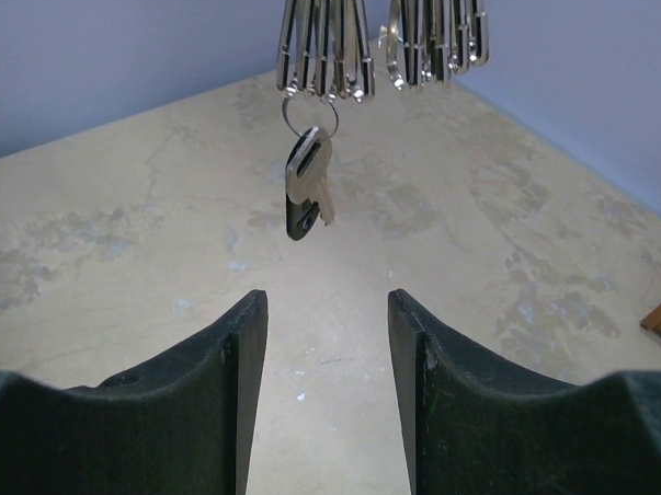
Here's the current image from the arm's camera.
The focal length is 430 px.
How far does the camera sit from the spot at [221, 341]? No need to be exact.
about 10 cm
Report the point-to-point distance between the spot at [510, 68] and the spot at [600, 73]. No need to be exact.
about 13 cm
Given the spot at [368, 429] and the spot at [604, 76], return the one closer to the camera.
the spot at [368, 429]
Tell me if the spot at [301, 449] is farther away than the spot at [551, 9]. Answer yes or no.
no
Does the camera see the spot at [600, 73] from a shorter distance than the spot at [510, 68]? Answer yes or no.
yes
